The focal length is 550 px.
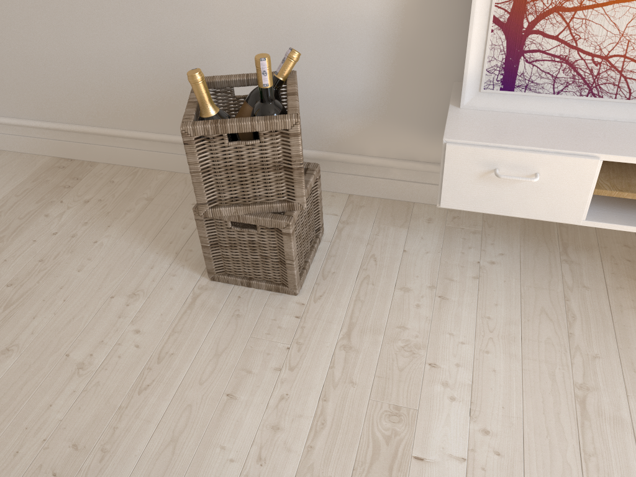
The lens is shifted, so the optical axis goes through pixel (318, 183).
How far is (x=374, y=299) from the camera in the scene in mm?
1505

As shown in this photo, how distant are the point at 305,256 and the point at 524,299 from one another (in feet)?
2.01

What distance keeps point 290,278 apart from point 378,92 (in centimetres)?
62

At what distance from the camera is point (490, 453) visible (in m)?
1.14

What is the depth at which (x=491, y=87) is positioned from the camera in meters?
1.41

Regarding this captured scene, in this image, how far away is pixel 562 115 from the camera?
1379 mm

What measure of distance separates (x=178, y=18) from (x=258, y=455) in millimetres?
1258

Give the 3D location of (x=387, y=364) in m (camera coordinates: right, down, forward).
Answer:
(0.17, 0.44, 1.33)

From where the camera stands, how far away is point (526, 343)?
136 cm

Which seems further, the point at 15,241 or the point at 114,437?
the point at 15,241

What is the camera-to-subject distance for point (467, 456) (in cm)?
114

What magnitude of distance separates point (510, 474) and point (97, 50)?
1.72m

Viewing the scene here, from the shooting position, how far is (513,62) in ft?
4.46

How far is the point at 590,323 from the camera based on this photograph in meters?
1.40

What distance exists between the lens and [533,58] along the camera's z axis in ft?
4.41

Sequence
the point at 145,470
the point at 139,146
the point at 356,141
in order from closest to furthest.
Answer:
1. the point at 145,470
2. the point at 356,141
3. the point at 139,146

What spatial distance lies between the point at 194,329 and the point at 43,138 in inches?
46.9

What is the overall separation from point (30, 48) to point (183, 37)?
24.5 inches

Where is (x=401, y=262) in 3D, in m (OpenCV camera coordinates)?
(0.25, 0.23, 1.62)

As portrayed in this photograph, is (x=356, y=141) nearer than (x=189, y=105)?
No

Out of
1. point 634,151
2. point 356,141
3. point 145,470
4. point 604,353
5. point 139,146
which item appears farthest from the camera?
point 139,146

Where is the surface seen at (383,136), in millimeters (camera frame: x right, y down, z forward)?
(209, -148, 1750)

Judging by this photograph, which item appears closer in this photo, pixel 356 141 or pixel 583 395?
pixel 583 395
